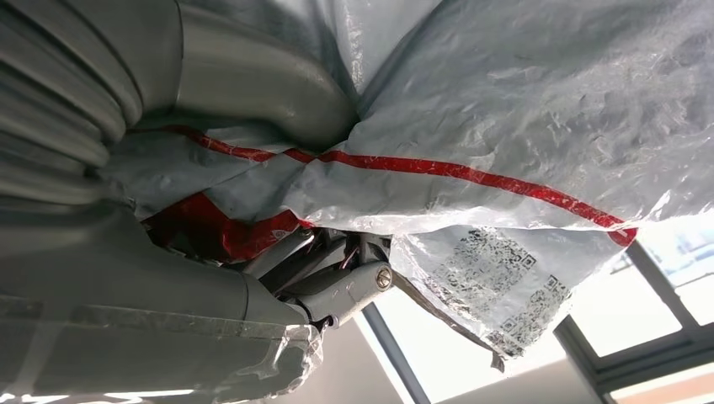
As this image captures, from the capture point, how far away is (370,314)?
3685 millimetres

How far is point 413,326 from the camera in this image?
361.0 centimetres

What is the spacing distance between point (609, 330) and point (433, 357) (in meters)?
1.513

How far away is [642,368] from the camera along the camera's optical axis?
2.774m

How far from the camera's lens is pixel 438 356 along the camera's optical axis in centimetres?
349.6

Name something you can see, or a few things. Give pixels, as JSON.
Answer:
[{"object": "bag", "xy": [522, 126]}]

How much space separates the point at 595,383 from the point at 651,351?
1.577ft

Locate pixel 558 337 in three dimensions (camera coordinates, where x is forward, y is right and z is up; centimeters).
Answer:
(298.4, 167.8, -108.8)

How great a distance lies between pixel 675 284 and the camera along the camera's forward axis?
2772 millimetres

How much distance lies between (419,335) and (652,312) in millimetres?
1922

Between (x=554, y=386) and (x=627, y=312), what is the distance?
2.780ft

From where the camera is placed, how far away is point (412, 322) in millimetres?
3617

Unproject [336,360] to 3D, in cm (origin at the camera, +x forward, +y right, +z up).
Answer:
(360.0, -19.9, -153.2)

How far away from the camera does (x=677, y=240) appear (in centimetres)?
278.5

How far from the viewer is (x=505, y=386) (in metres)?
3.125
